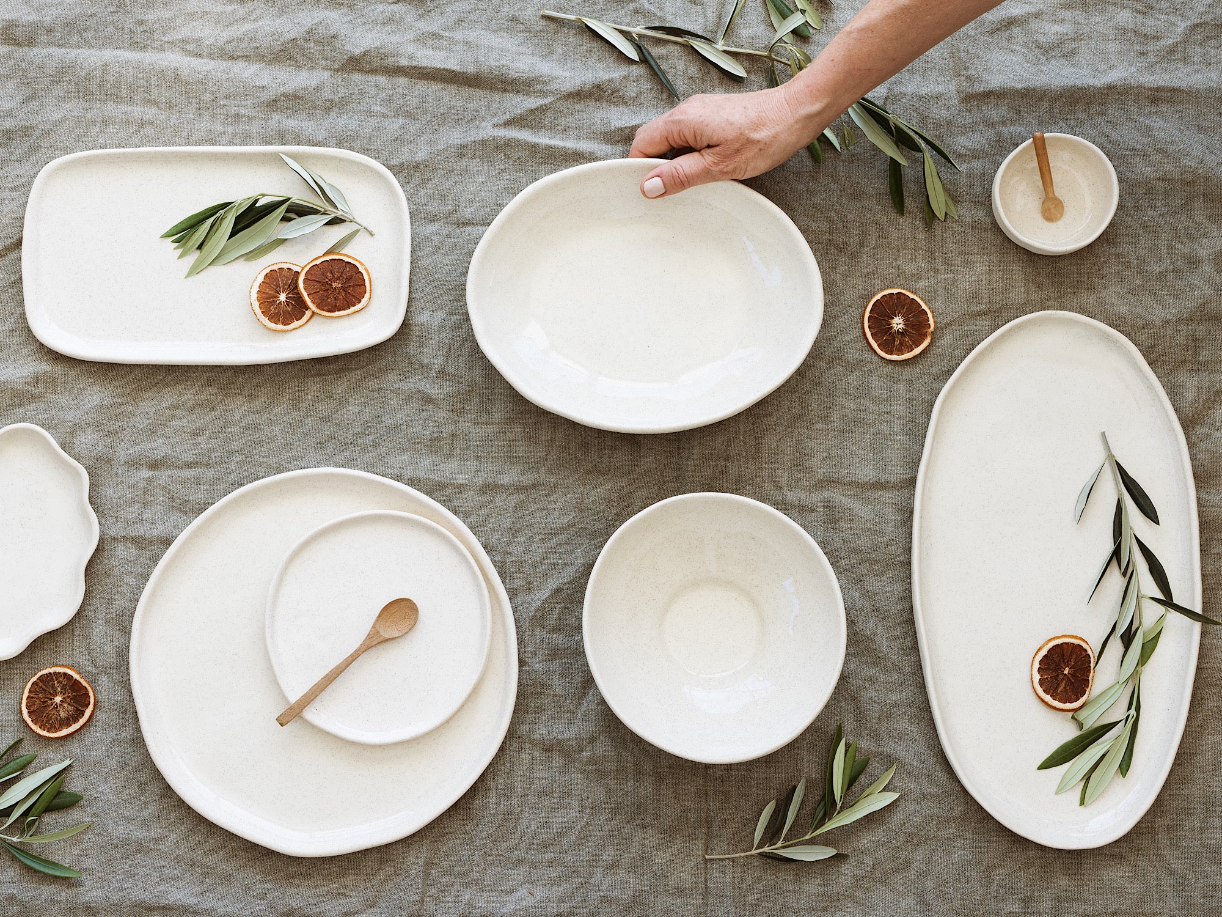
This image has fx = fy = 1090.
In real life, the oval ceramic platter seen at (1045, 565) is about 38.4 cm long.
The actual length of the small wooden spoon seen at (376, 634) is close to 12.6 cm.
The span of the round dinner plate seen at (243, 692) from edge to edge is 27.4 cm.
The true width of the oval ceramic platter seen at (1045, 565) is 20.6 cm.
